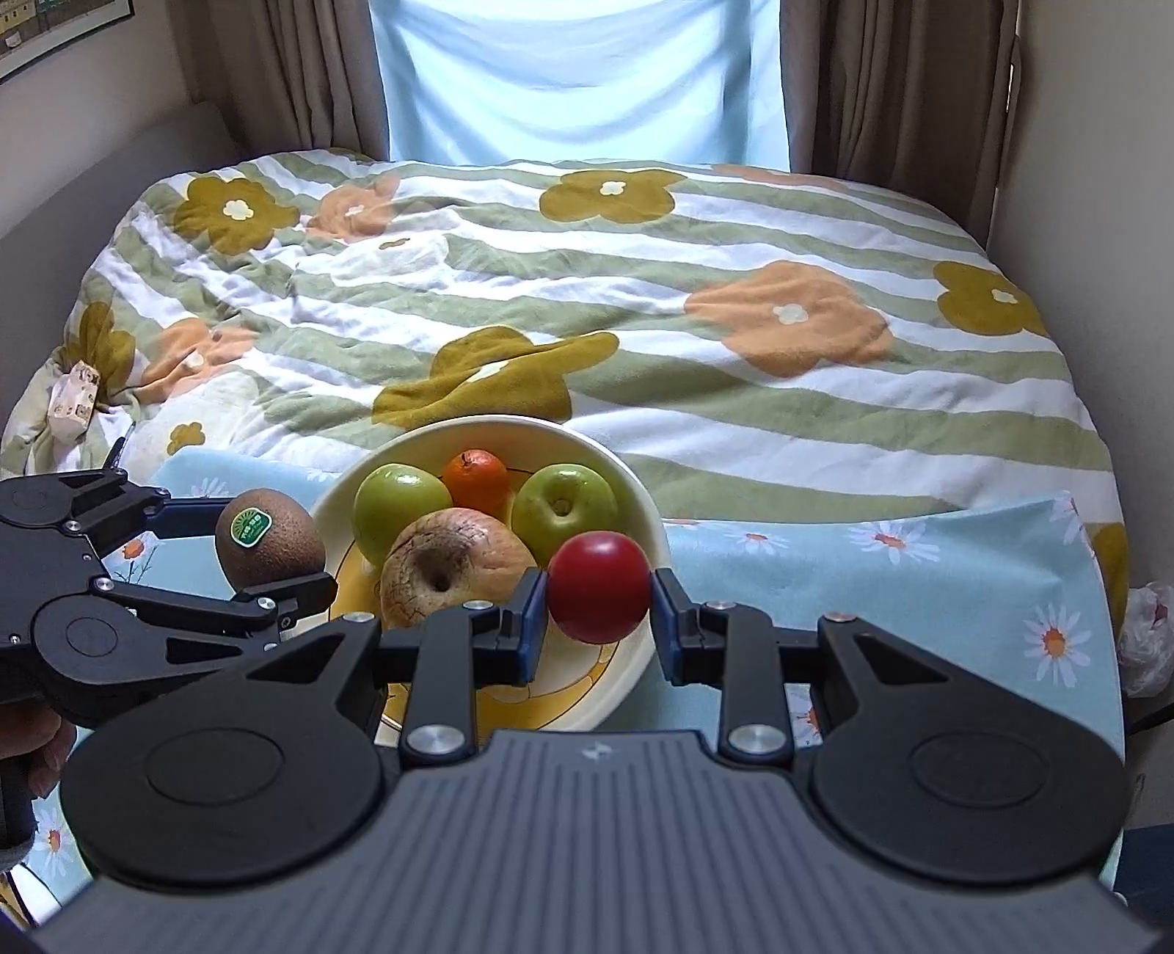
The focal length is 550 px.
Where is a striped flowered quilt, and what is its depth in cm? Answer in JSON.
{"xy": [661, 294], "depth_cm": 74.7}
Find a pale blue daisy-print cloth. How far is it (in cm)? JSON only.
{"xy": [918, 580], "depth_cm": 25.4}
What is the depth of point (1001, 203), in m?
0.897
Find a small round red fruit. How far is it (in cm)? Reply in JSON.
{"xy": [599, 588], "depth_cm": 13.0}
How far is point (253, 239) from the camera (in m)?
0.937
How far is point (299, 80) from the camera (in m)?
1.063
